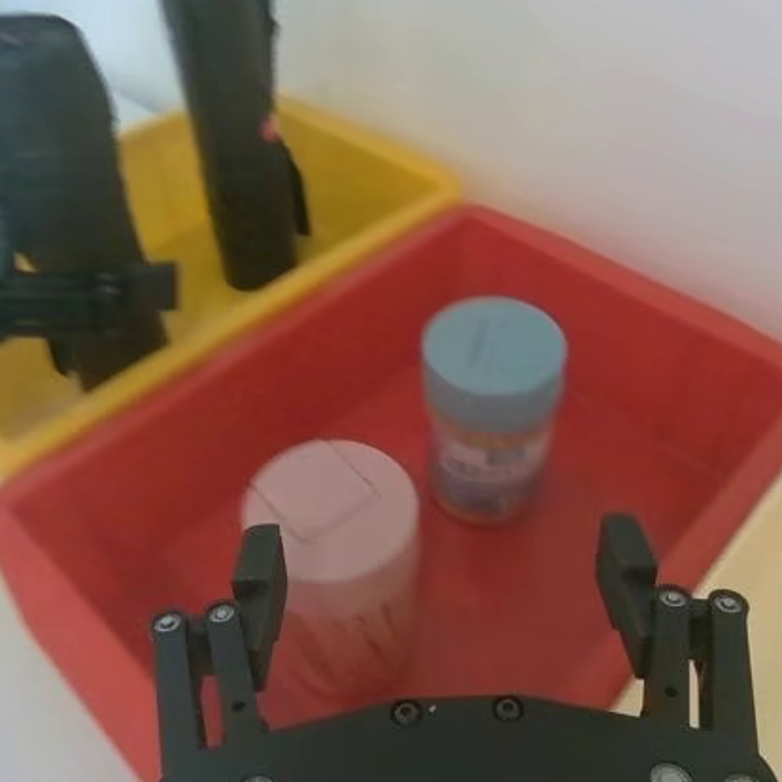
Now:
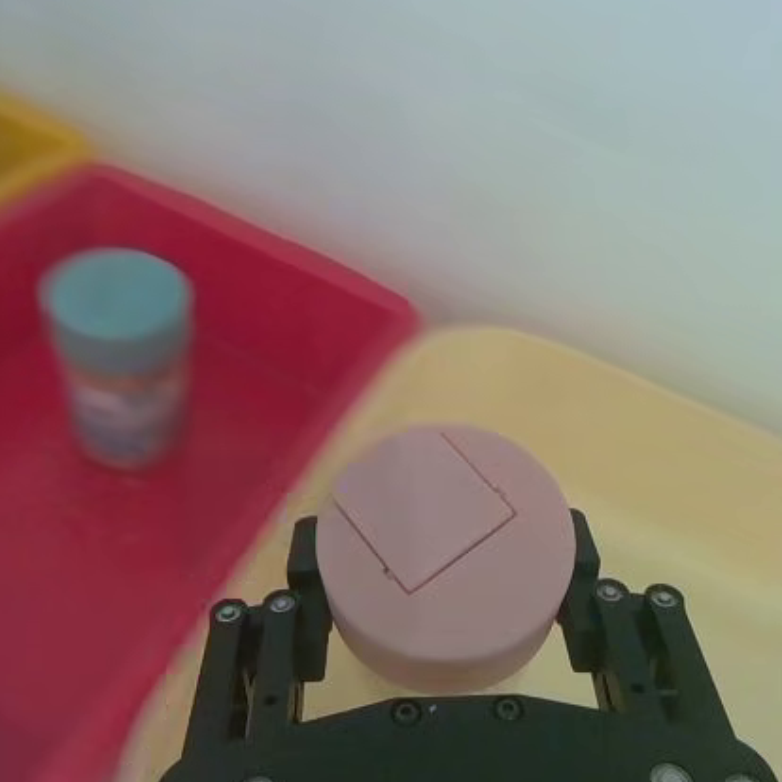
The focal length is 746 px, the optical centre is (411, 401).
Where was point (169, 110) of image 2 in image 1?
[544, 147]
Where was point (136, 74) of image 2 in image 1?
[514, 112]
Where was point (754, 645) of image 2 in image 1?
out of view
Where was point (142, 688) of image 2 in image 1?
out of view
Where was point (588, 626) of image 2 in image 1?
on the gripper
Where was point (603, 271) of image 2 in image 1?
out of view
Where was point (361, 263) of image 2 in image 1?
[751, 312]
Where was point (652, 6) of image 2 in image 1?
out of view
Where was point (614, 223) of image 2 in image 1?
out of view
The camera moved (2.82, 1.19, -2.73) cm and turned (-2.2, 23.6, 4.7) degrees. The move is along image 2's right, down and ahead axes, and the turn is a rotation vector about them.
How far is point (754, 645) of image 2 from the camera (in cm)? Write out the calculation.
In image 1: out of view, so can't triangulate
Depth by eye ≈ 31.5 cm
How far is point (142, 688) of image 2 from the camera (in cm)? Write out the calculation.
In image 1: out of view, so can't triangulate
Depth by eye ≈ 18.5 cm
